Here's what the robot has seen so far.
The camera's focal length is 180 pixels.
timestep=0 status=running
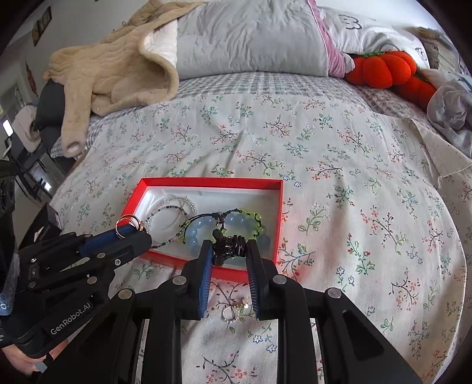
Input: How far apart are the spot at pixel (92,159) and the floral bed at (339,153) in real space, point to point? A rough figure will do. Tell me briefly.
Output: About 0.68m apart.
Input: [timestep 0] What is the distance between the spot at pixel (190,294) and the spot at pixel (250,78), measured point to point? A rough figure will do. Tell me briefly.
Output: roughly 0.62m
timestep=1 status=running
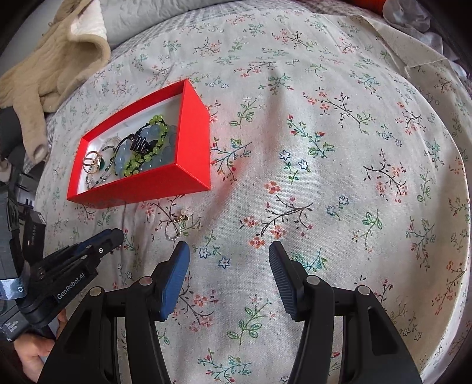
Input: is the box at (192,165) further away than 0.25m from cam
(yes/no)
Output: no
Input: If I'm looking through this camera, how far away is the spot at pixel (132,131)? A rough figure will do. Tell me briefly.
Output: I'd estimate 0.17m.
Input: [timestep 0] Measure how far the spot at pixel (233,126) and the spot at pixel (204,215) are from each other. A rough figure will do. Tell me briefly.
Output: Roughly 0.26m.
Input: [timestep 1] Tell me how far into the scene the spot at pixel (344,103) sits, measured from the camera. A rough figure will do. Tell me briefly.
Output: The depth is 0.15m.
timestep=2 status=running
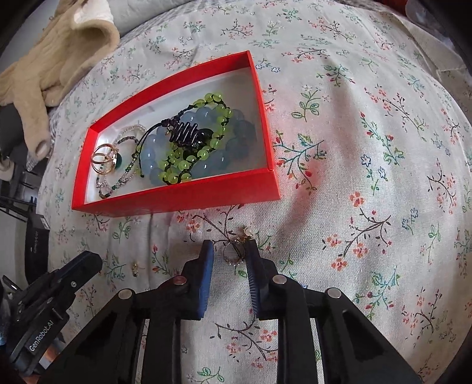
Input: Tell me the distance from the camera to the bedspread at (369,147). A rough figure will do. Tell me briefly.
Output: I'd estimate 0.11m.
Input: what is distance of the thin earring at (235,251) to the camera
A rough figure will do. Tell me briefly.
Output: Somewhere near 0.12m.
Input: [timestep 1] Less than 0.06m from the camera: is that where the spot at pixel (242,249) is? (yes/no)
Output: no
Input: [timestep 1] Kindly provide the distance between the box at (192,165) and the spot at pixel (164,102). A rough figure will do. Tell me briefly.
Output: Roughly 0.08m in a straight line.
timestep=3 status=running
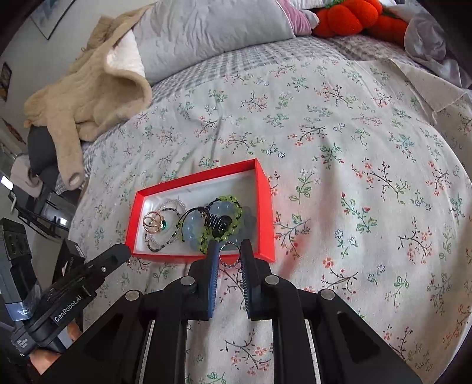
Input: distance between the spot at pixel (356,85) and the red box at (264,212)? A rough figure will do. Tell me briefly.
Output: I get 0.33m.
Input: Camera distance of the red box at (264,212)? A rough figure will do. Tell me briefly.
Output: That's 0.16m.
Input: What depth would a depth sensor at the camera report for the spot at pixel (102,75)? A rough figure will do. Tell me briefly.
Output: Somewhere near 0.59m.
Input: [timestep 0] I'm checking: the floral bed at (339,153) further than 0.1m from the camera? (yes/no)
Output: yes
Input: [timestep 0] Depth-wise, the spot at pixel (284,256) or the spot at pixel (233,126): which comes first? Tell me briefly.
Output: The spot at pixel (284,256), it seems.
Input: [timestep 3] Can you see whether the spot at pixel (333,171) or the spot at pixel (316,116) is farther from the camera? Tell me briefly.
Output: It would be the spot at pixel (316,116).
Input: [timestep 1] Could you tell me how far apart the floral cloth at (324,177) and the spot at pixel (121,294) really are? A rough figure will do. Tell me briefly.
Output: The distance is about 0.16m.
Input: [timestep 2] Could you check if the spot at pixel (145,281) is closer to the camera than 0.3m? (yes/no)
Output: yes
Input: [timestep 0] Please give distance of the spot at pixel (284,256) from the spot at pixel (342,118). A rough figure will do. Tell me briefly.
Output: About 0.31m.
